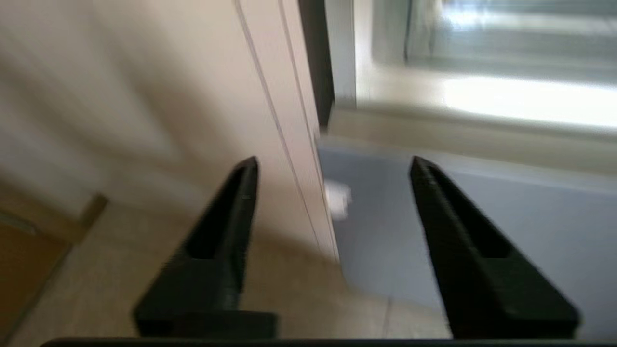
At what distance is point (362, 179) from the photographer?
438 mm

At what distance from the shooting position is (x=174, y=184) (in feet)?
3.011

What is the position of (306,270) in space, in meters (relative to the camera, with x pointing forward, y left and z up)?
(1.060, 0.008, -0.326)

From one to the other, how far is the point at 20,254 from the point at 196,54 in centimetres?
111.6

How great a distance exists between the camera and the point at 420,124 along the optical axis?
368mm

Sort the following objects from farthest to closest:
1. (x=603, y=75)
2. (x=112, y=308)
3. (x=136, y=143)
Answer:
(x=112, y=308) → (x=136, y=143) → (x=603, y=75)

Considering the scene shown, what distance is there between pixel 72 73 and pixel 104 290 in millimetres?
893

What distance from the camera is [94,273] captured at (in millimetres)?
1178

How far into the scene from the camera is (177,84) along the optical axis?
20.09 inches

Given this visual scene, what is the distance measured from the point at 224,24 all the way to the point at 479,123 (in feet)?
1.074

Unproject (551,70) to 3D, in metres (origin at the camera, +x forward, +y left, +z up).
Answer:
(0.307, -0.241, 0.103)

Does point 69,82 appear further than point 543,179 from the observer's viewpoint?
Yes

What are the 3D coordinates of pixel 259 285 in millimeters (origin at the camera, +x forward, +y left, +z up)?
(1057, 170, -378)

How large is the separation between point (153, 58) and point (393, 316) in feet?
2.996

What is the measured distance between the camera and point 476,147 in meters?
0.342

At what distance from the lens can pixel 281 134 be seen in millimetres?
551

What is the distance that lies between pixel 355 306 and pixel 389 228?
53.2 cm

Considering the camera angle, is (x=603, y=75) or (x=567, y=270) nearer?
(x=603, y=75)

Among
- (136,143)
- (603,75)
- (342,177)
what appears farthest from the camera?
(136,143)

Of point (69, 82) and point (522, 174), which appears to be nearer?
point (522, 174)

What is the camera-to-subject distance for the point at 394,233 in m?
0.561

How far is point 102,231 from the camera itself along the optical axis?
1.264m

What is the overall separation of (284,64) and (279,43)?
0.032 metres
